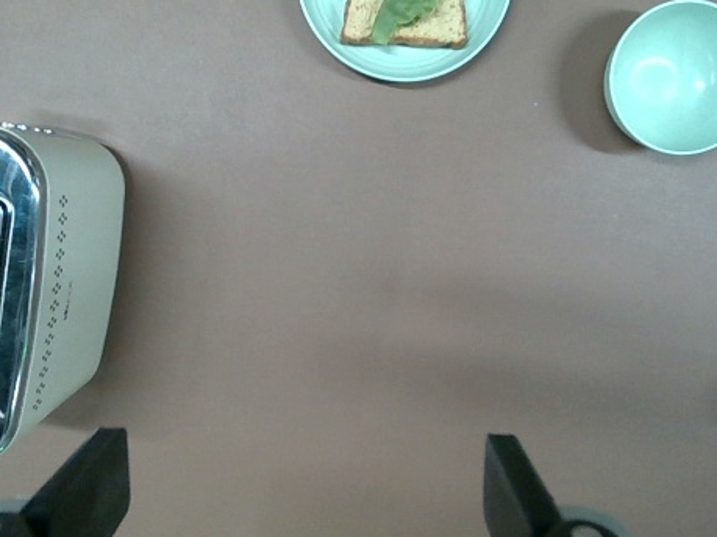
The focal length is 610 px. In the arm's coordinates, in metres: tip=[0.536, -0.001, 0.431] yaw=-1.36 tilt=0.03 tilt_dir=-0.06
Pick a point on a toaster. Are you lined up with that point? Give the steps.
Toaster: pixel (13, 206)
Where the gripper would land: (332, 273)
Error right in the picture ≈ -0.216 m
Error up in the picture ≈ 0.074 m
Picture right, in the arm's axes = (cos(yaw), sin(yaw)) = (cos(-1.36), sin(-1.36)) = (0.209, -0.978)
Picture up, in the arm's axes = (-sin(yaw), cos(yaw)) = (0.978, 0.209)
Move = error right × picture right + error up × picture up = -0.216 × (0.209, -0.978) + 0.074 × (0.978, 0.209) = (0.027, 0.227) m
Goal = tip + move = (0.536, -0.001) + (0.027, 0.227) = (0.563, 0.226) m
Length of the move = √(0.027² + 0.227²) = 0.229 m
Lined up (within 0.02 m)? 0.229 ≥ 0.02, so no
